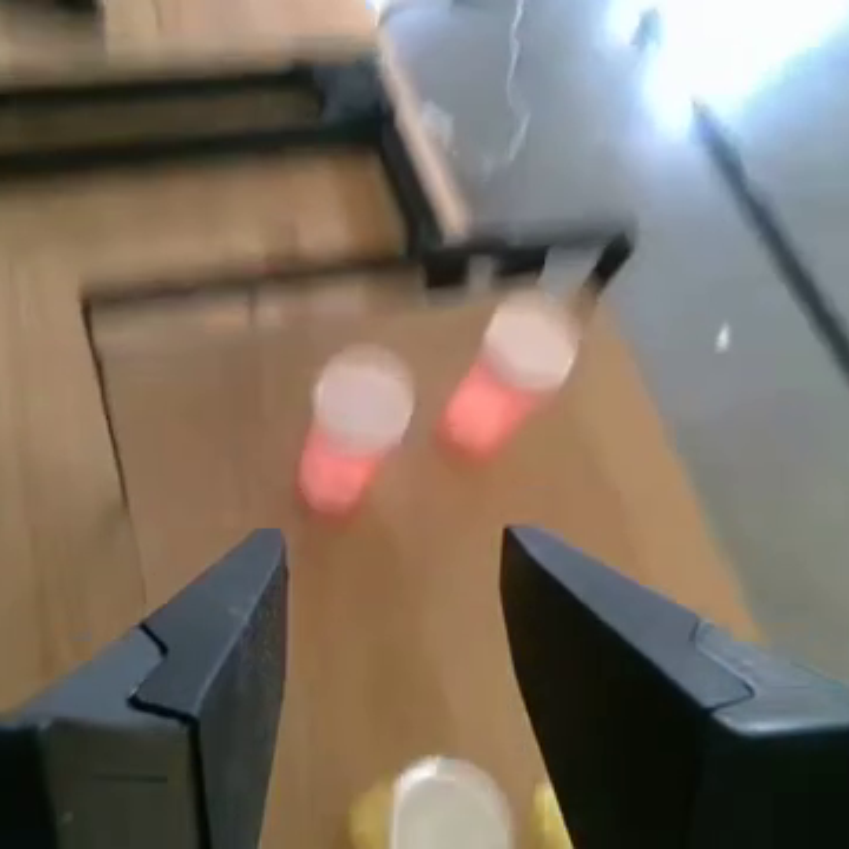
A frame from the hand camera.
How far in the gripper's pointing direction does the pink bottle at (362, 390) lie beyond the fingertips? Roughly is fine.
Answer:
Approx. 10 centimetres.
